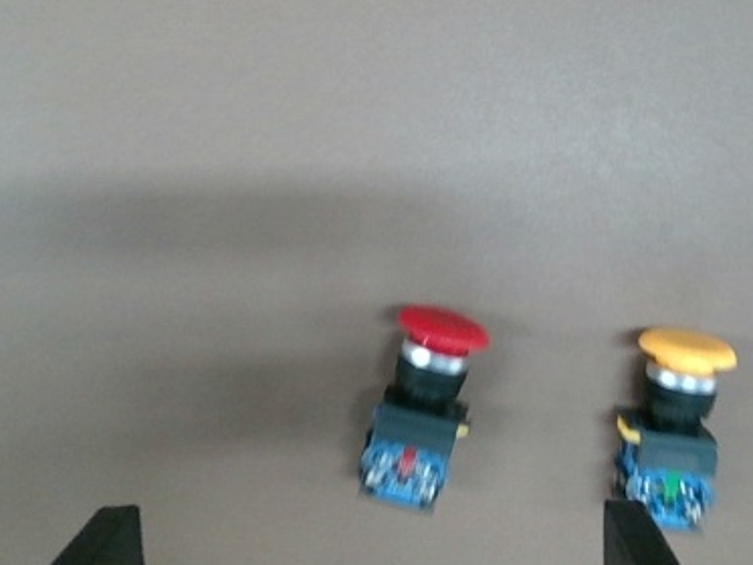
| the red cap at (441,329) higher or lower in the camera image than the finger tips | higher |
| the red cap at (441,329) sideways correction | 1.9 centimetres to the right |
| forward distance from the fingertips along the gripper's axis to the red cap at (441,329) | 14.4 centimetres |
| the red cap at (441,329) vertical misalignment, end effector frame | 0.4 centimetres up |
